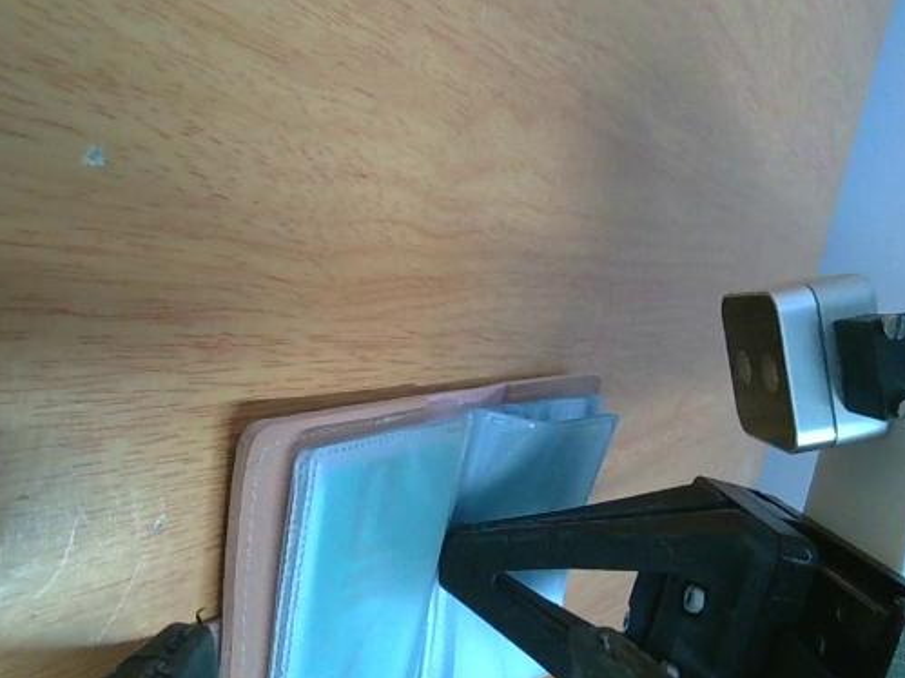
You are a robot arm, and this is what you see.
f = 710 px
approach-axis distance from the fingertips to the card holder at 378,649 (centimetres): 6
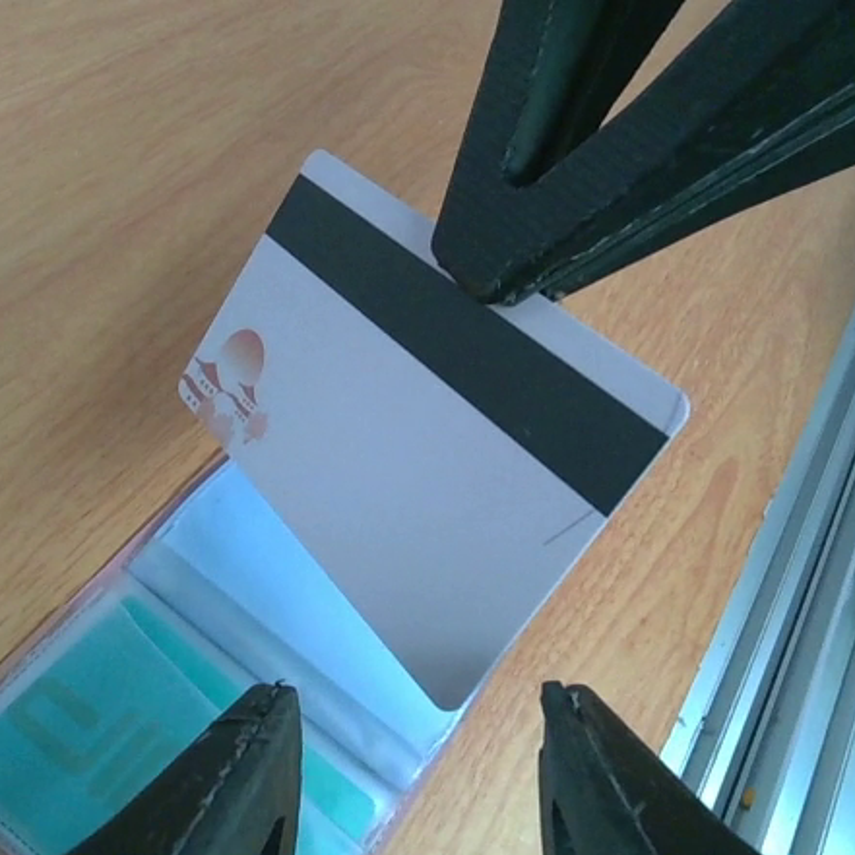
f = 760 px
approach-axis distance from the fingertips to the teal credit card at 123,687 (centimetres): 7
